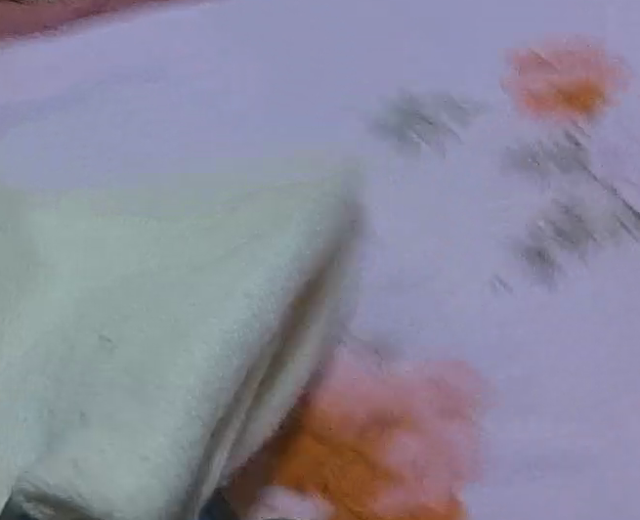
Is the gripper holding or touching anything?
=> Dark parts at the bottom edge, possibly the gripper's, seem to be at the pale green cloth, but it isn't clear whether they are gripping it.
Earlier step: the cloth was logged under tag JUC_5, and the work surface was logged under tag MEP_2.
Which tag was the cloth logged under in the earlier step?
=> The cloth was logged under tag JUC_5.
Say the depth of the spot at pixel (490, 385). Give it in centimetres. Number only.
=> 18.2
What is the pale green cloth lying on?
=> The pale green cloth is on a light purple fabric with a flower print.
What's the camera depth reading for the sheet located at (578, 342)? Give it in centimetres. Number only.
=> 18.5
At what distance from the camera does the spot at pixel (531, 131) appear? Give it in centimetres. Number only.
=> 25.2
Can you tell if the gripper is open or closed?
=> No, it isn't clear
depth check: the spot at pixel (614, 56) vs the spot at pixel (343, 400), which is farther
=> spot at pixel (614, 56)
